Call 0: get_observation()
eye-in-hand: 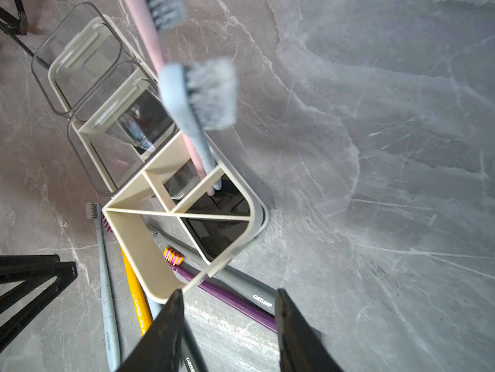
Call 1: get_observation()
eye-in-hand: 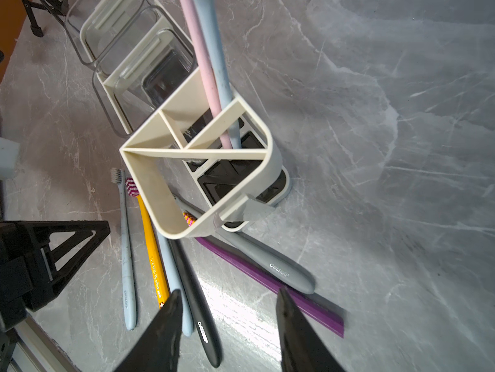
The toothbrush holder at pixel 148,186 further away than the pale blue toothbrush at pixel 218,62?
yes
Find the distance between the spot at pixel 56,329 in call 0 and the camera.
around 24.9 centimeters
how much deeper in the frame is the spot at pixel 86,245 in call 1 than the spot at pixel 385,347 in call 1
around 3.4 centimeters
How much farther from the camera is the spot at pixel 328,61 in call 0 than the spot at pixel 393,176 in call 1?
4.6 centimeters
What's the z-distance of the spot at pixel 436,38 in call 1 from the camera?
around 19.5 centimeters
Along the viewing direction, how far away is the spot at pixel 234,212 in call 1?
around 12.2 centimeters
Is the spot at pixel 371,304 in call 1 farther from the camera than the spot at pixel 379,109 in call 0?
no
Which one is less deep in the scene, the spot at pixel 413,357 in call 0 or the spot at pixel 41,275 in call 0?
the spot at pixel 41,275 in call 0
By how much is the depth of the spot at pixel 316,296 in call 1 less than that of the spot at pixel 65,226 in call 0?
7.5 centimeters
